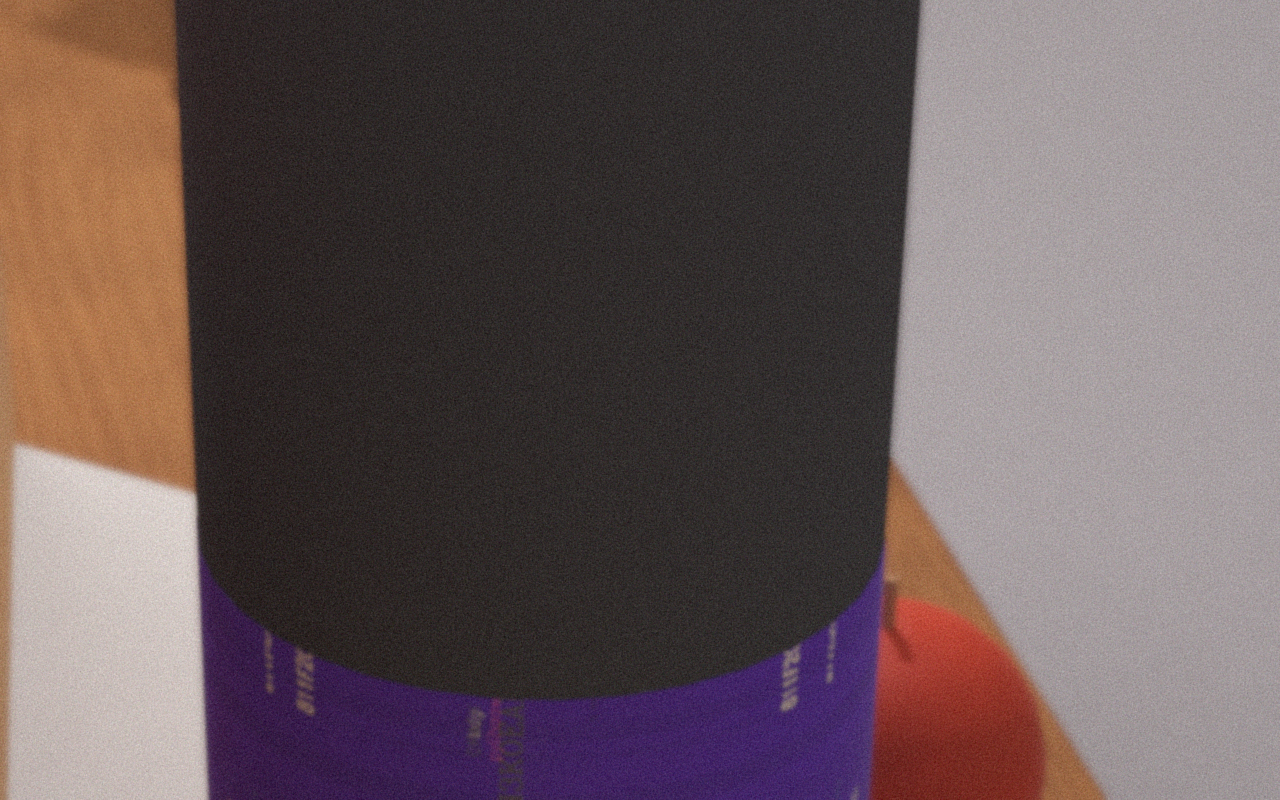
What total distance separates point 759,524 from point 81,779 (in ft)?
0.95

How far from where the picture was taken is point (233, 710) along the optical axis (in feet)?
1.35

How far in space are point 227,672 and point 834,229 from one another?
97mm

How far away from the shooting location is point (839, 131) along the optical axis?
1.215 ft

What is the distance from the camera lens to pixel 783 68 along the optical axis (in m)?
0.36

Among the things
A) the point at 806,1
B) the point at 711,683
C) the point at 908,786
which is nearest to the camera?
the point at 806,1

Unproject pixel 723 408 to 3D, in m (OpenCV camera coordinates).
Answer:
(0.009, 0.001, 0.375)

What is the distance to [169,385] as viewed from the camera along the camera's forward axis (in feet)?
2.60

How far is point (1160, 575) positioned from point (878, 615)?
1701 mm

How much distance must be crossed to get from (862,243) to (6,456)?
0.37m

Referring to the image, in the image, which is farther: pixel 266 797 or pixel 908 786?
pixel 908 786

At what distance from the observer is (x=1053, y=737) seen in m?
0.67

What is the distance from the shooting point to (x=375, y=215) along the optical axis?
1.189ft

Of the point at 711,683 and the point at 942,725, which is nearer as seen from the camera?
the point at 711,683

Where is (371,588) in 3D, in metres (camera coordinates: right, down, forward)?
(-0.031, 0.022, 0.385)

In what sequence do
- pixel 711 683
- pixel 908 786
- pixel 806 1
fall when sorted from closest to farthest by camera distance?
pixel 806 1, pixel 711 683, pixel 908 786

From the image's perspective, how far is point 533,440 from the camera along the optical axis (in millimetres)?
371

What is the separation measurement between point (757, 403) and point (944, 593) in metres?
0.35

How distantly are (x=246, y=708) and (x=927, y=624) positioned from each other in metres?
0.21

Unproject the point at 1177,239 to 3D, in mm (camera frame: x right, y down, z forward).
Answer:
(411, -123, 2544)

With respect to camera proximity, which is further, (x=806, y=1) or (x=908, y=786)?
(x=908, y=786)

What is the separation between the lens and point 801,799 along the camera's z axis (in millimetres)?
412

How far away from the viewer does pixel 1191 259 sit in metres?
2.51
